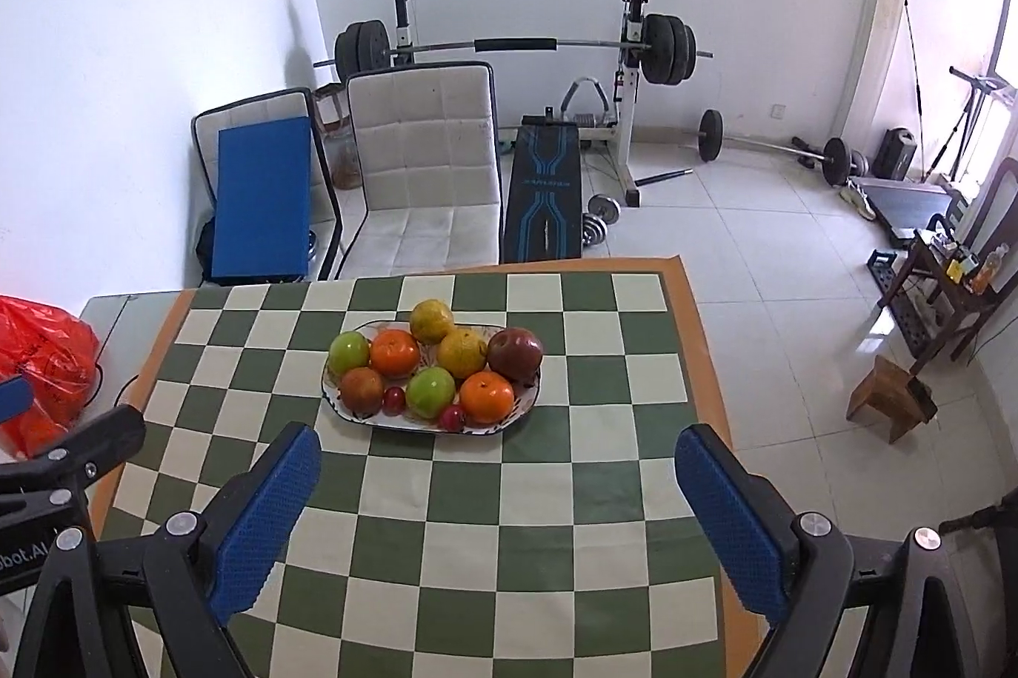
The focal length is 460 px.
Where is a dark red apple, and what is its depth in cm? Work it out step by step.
Position in the image: (514, 354)
Opposite edges: (487, 346), (540, 364)
Size in pixels = sqrt((540 - 487)**2 + (364 - 346)**2) = 56 px
Physical size ~ 6.5 cm
Distance = focal length * physical size / size in pixels = 460 * 6.5 / 56 = 53.4 cm
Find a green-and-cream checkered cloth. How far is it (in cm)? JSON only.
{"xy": [484, 551], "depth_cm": 43.5}
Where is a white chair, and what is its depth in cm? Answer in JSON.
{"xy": [422, 166], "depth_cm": 125.2}
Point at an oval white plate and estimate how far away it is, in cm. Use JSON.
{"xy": [524, 409], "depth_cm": 52.0}
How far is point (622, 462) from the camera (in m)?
0.494
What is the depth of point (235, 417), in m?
0.550
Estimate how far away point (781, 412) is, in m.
1.263
